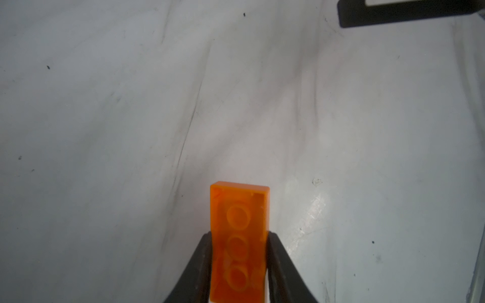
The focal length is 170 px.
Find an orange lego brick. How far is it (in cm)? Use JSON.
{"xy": [240, 202], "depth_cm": 8.0}
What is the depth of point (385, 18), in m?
0.098
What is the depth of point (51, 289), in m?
0.114
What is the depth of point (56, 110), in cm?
14.4
